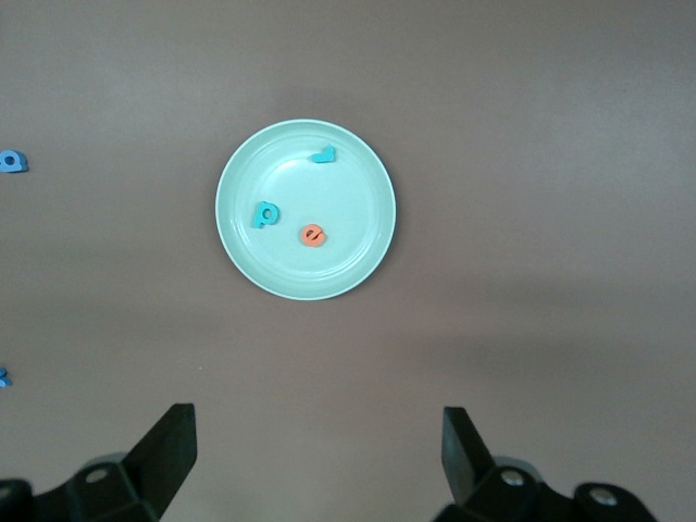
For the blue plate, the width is 8 inches.
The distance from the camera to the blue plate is 19 inches.
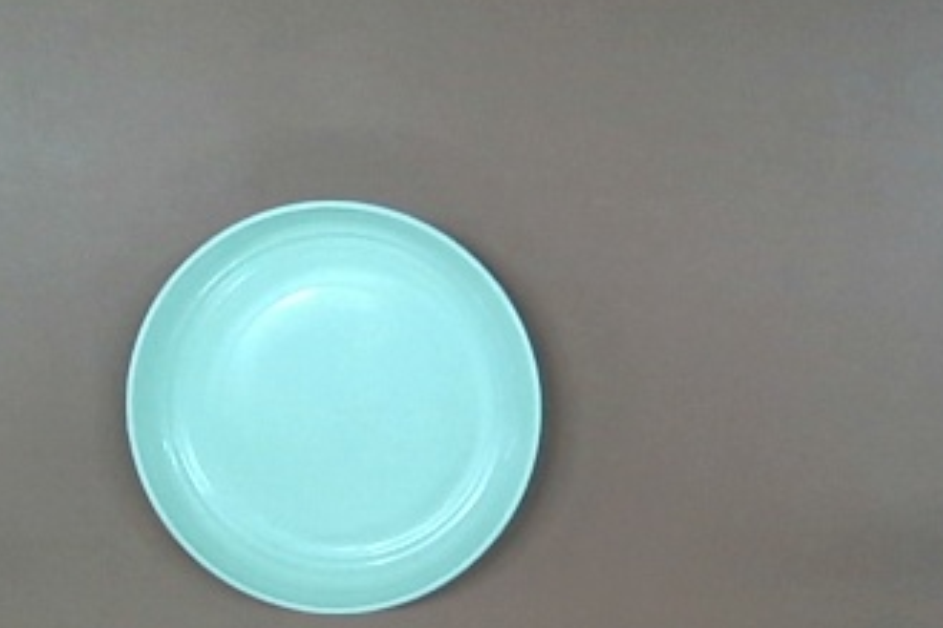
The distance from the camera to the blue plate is 22 inches.
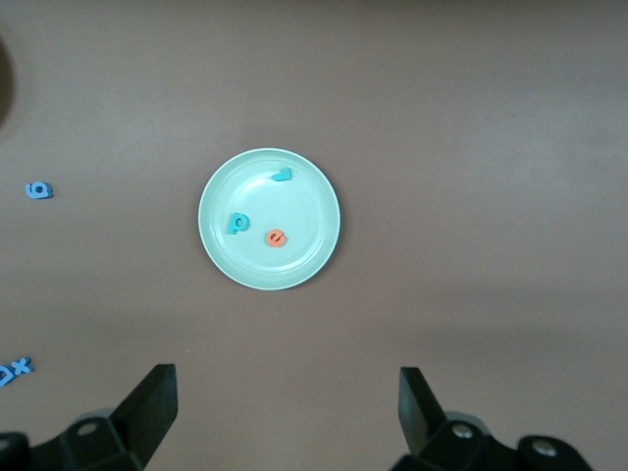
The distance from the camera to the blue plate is 22 inches.
